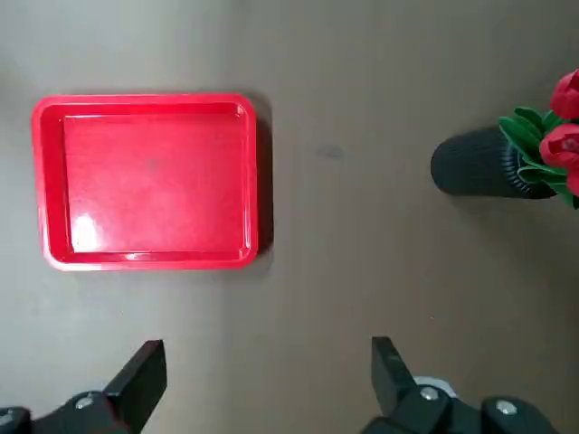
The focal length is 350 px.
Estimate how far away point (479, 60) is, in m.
0.550
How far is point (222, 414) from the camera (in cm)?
59.4
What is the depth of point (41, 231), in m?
0.534
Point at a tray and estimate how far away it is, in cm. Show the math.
Location: (150, 181)
Edge pixels: (36, 182), (271, 180)
Size in pixels = √((271 − 36)² + (182 − 180)²) = 235 px
True size ≈ 35.5 cm
Distance = focal length × true size / size in pixels = 350 × 35.5 / 235 = 52.9 cm
